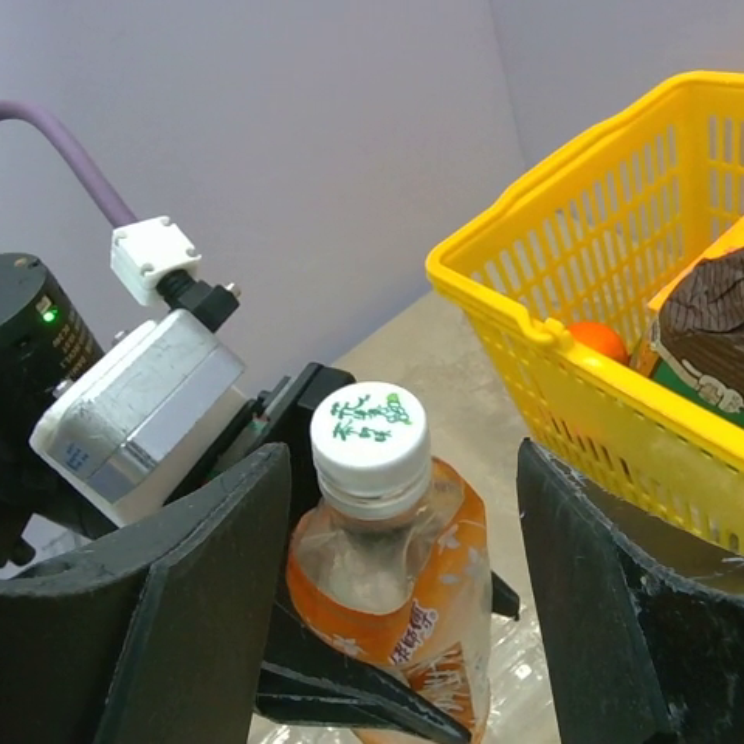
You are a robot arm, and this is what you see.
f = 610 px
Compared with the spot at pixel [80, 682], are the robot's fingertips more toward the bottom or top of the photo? top
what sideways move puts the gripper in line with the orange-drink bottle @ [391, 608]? left: 0.3cm
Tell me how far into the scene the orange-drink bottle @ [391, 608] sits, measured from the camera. around 16.9cm
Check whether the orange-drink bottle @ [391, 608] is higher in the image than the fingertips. no
